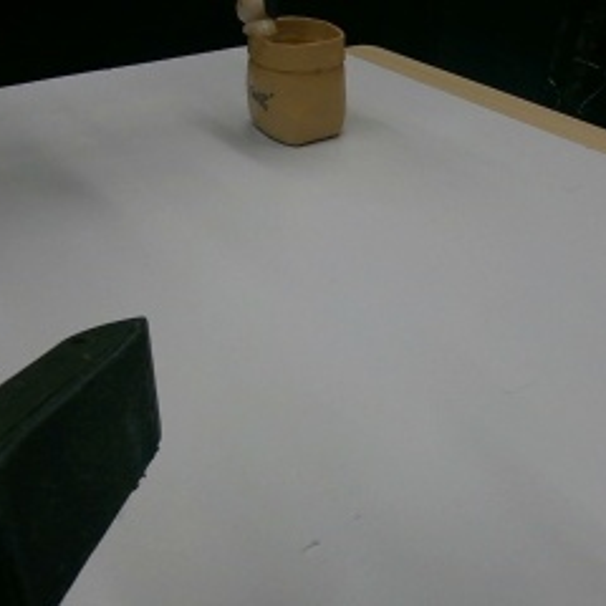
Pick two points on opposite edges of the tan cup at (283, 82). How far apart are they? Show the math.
Actual size ≈ 7.3 cm
Endpoints: (248, 82), (344, 82)
Size in the image = 344 - 248 = 96 px
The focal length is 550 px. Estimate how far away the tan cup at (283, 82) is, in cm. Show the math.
Depth = focal length · actual size / size in the image = 550 · 7.3 / 96 = 41.8 cm
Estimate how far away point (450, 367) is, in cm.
25.3
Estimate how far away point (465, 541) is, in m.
0.189
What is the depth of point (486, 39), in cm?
160.8
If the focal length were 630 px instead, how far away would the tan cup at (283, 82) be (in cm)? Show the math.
Depth = focal length · actual size / size in the image = 630 · 7.3 / 96 = 47.9 cm
